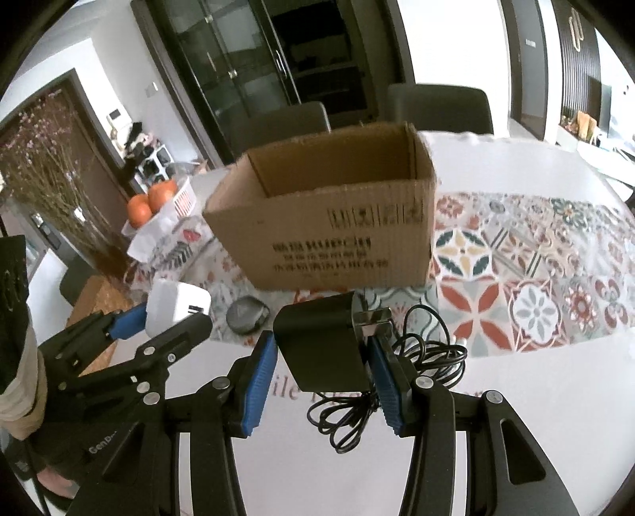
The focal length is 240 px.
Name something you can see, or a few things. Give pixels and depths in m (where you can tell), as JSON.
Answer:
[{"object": "dark grey round case", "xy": [246, 320], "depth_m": 0.290}, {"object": "white charger", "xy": [175, 308], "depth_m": 0.125}, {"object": "black power adapter", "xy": [324, 343], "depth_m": 0.109}, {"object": "patterned runner", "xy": [536, 278]}]

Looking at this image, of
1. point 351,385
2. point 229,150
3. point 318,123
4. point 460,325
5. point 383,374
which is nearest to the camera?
point 383,374

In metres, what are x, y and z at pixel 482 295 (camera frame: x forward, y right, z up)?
(0.248, 0.194, -0.027)

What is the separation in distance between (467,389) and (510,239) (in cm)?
23.1

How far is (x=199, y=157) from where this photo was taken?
1593mm

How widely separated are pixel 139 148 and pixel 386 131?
1969mm

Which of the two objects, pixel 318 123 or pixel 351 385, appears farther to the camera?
pixel 318 123

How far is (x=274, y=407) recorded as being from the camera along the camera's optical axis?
0.238 meters

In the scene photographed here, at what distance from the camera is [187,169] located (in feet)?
5.066

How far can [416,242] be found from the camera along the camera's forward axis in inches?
8.36

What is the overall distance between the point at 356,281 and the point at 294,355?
0.176m

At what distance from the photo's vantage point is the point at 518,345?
19.7cm

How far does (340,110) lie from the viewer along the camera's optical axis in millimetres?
2596

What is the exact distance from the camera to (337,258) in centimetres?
25.1

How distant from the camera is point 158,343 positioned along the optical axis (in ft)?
0.344

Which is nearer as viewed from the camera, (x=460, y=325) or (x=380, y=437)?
(x=380, y=437)

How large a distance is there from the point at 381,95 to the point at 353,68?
1.555m

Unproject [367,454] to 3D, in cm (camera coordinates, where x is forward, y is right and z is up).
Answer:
(18.4, 4.4, -17.3)
